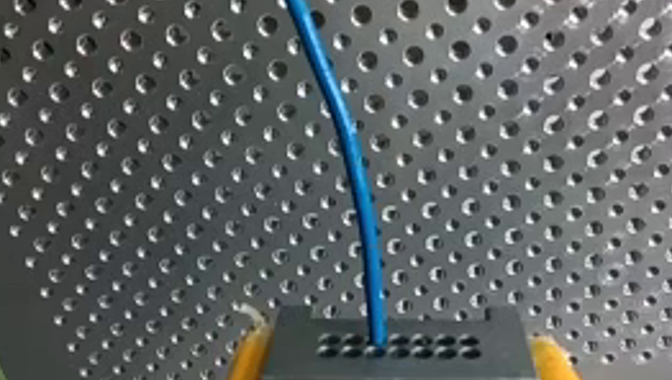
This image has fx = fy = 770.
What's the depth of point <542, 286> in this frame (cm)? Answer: 40.1 cm.
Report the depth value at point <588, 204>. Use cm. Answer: 37.2 cm.
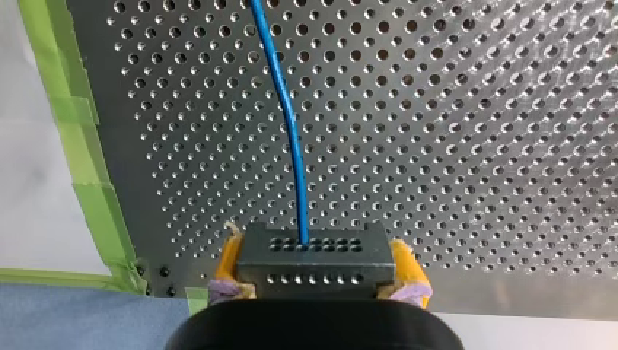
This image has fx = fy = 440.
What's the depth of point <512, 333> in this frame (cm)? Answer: 48.4 cm.
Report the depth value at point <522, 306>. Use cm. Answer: 45.9 cm.
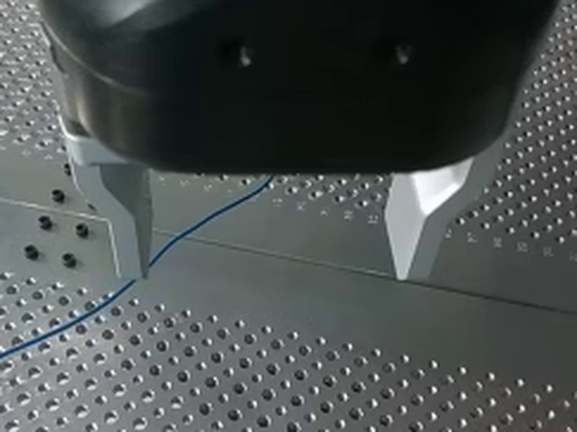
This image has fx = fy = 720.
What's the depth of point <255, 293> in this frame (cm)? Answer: 54.2 cm.
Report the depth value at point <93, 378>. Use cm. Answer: 48.0 cm.
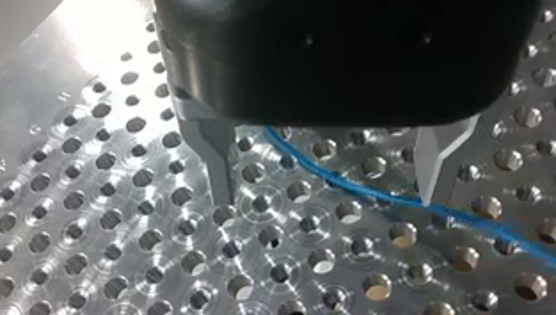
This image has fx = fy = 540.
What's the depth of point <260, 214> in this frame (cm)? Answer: 19.3 cm.
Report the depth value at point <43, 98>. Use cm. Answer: 25.0 cm.
